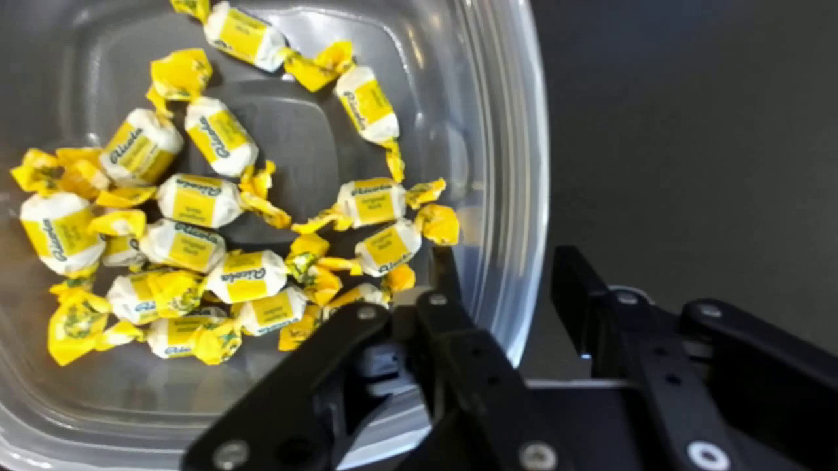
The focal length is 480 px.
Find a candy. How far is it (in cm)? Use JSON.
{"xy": [249, 279], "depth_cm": 16.9}
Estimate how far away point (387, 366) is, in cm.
11.8
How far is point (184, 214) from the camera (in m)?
0.17
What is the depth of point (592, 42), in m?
0.18
